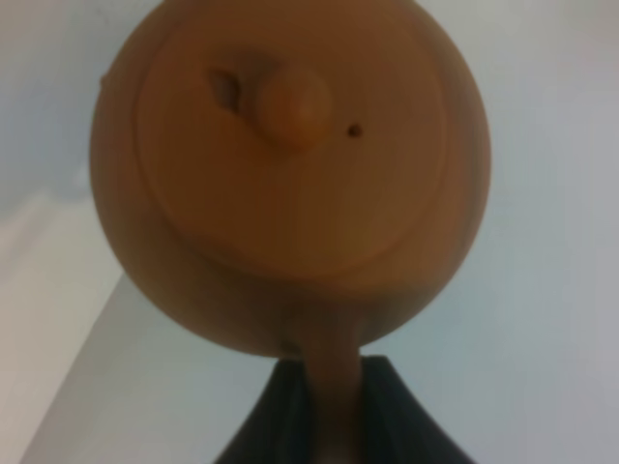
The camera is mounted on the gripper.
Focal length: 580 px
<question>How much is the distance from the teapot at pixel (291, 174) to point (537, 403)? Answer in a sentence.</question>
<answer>The segment joining the teapot at pixel (291, 174) and point (537, 403) has a length of 11.3 inches.</answer>
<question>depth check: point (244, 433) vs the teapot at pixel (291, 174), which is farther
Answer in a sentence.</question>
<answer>Looking at point (244, 433) and the teapot at pixel (291, 174), the one further back is the teapot at pixel (291, 174).</answer>
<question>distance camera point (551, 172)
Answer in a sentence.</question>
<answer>The depth of point (551, 172) is 12.4 inches.</answer>
